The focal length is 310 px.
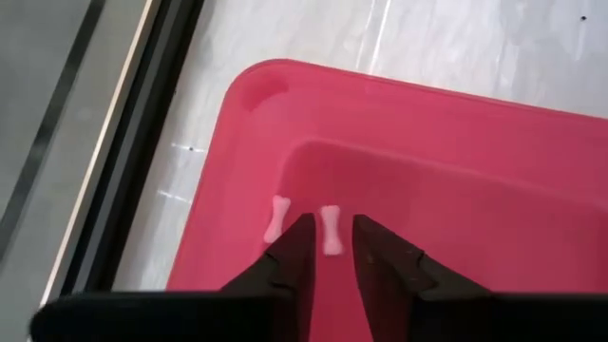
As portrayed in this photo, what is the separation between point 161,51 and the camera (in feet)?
0.58

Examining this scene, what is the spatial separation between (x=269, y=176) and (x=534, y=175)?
0.12 m

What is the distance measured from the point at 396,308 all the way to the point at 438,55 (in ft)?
0.49

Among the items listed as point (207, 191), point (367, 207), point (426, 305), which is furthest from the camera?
point (367, 207)

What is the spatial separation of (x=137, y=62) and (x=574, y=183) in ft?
0.75

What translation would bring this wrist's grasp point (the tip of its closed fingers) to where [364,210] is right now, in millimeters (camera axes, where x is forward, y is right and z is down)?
(49, 19, 0)

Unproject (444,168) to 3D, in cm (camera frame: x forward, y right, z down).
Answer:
(15.4, 6.9, -0.3)

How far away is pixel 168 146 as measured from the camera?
7.18 inches

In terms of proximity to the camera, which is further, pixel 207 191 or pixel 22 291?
pixel 22 291

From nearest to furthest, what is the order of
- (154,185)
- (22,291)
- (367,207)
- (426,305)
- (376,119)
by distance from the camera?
(426,305), (376,119), (367,207), (154,185), (22,291)

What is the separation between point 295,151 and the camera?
0.17 meters

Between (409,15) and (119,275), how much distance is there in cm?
22.3

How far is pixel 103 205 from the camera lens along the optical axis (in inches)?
6.50

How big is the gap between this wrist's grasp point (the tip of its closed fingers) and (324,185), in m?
0.06

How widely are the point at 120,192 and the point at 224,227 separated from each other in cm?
8.6

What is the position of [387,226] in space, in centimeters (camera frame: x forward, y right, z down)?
(15.6, 4.1, 2.7)

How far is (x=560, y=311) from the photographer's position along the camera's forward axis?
0.04 m

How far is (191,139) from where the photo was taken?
182mm

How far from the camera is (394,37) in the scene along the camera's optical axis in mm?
174

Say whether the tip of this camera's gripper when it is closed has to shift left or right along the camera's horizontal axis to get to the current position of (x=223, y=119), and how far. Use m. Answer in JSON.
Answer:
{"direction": "left", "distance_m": 0.039}

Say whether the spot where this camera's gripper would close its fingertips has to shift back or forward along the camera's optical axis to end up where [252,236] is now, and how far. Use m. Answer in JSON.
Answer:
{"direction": "forward", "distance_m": 0.039}

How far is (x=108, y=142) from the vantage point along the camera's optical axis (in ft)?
0.56

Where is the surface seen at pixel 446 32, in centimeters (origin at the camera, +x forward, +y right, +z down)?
(17.0, 7.8, -7.9)

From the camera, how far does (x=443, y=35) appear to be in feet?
0.56

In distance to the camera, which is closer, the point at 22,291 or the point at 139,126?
the point at 139,126

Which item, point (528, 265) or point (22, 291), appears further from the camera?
point (22, 291)

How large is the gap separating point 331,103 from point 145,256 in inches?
5.32
